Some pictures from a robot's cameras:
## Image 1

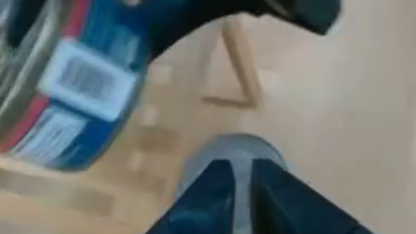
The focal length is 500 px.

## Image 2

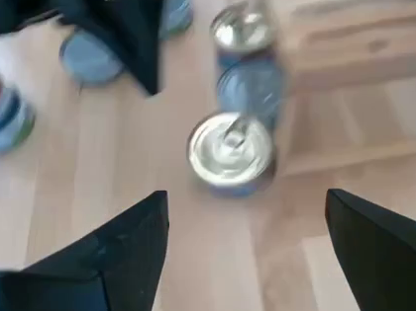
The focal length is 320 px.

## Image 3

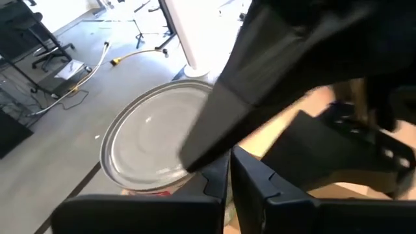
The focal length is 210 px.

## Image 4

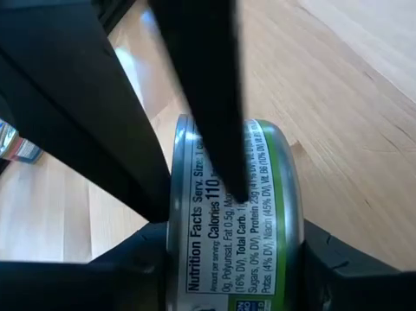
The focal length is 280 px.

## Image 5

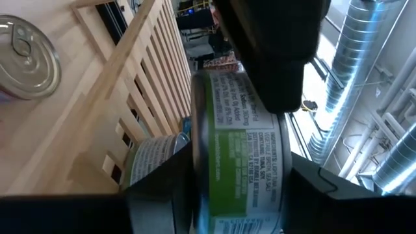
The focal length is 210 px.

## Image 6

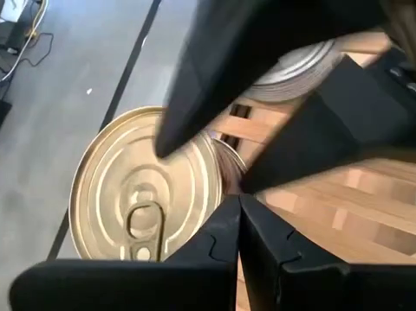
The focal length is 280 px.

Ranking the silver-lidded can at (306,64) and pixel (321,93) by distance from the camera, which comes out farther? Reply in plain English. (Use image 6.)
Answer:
The silver-lidded can at (306,64), it's more distant.
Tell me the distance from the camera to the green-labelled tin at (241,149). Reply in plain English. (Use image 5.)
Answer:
Maybe 0.074 meters.
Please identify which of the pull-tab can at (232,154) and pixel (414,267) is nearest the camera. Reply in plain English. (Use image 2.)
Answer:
Pretty sure it's pixel (414,267).
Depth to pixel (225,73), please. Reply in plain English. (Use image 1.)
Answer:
Depth: 0.466 meters.
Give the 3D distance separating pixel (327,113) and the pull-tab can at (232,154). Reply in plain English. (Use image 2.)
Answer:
About 0.142 meters, straight-line.
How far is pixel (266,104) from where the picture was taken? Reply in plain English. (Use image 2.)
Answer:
0.357 meters.
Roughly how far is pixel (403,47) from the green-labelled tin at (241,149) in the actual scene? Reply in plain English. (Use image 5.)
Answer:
2.837 meters or so.
